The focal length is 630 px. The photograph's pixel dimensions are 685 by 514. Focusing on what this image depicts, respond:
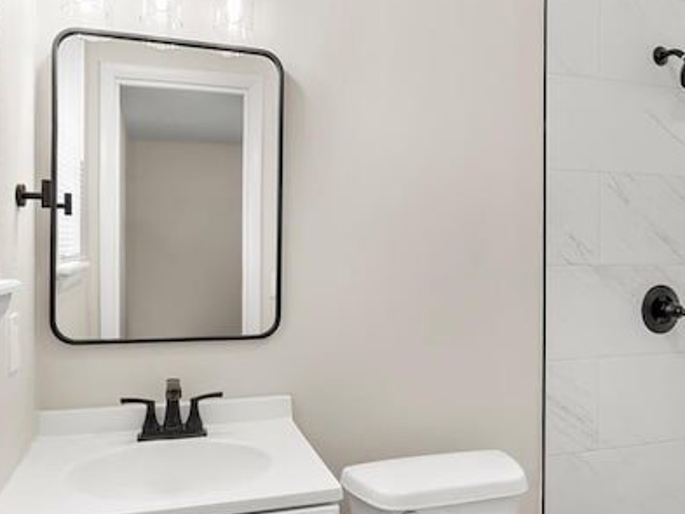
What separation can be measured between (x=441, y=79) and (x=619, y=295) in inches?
36.7

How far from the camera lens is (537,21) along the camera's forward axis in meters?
1.98

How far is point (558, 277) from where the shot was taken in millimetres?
2013

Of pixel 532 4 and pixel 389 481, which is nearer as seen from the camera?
pixel 389 481

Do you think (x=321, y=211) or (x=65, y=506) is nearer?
(x=65, y=506)

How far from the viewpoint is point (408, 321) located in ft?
6.11

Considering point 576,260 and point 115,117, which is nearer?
point 115,117

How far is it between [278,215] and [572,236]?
3.20 feet

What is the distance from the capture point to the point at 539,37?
77.9 inches

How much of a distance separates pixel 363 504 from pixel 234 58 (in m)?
1.21

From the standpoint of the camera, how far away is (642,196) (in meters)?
2.11

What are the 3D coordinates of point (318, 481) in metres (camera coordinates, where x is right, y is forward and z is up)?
(-0.05, 1.30, -0.46)

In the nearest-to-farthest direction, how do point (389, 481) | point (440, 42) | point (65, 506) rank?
point (65, 506), point (389, 481), point (440, 42)

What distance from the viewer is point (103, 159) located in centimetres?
160

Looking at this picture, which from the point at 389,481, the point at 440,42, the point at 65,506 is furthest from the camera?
the point at 440,42

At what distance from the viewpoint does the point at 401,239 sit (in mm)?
1848

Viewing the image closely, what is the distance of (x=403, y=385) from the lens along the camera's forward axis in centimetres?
186

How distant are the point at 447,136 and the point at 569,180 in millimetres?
452

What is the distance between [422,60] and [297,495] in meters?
1.26

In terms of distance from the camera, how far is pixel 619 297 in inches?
82.2

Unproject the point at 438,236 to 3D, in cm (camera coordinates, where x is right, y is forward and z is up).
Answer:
(29, 188, 6)

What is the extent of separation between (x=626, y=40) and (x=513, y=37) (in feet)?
1.45

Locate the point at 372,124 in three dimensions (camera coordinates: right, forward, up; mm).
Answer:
(87, 1813, 388)
